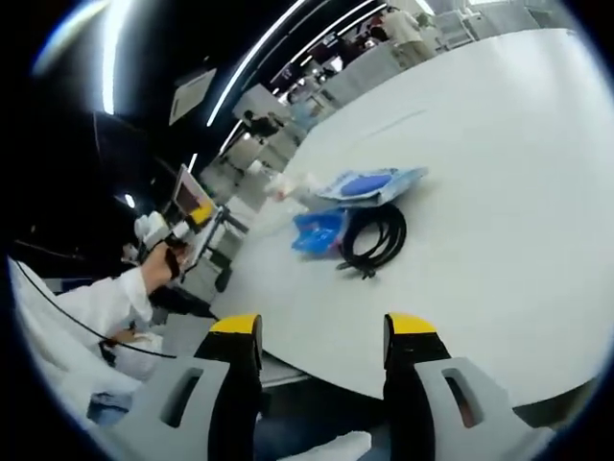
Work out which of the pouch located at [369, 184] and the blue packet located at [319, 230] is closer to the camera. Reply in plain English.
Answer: Looking at the pouch located at [369, 184] and the blue packet located at [319, 230], what sits nearer the lens is the pouch.
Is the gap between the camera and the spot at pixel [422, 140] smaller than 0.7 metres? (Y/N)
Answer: Y
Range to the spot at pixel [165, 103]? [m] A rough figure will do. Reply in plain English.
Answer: Along the camera's viewing axis, the spot at pixel [165, 103] is 2.08 metres out.
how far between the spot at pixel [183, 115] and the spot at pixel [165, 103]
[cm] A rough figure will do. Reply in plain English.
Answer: As the crow flies, the spot at pixel [183, 115] to the spot at pixel [165, 103] is 93 centimetres.
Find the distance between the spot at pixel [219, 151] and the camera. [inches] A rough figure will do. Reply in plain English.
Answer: In camera coordinates, the spot at pixel [219, 151] has a depth of 172 inches.
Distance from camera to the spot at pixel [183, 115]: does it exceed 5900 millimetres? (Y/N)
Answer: N
